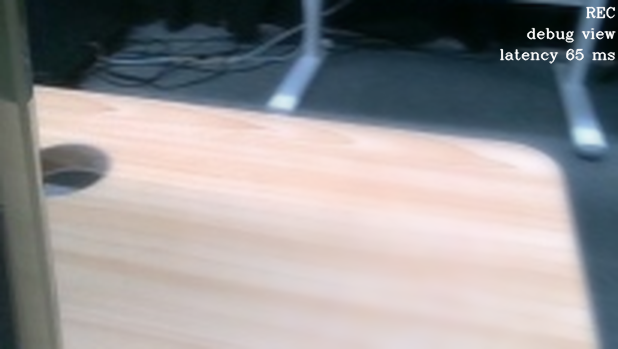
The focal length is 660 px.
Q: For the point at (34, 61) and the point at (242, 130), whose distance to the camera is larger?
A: The point at (34, 61)
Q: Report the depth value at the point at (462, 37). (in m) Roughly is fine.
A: About 2.1 meters
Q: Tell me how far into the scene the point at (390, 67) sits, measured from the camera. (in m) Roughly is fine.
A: About 2.0 meters
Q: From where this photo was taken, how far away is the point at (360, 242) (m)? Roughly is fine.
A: About 0.3 meters
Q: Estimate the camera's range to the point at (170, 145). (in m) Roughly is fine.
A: About 0.4 meters
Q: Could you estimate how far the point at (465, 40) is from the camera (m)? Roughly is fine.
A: About 2.1 meters
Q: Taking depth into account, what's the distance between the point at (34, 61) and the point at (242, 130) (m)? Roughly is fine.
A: About 1.4 meters
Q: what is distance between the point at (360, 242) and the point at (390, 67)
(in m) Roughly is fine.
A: About 1.8 meters
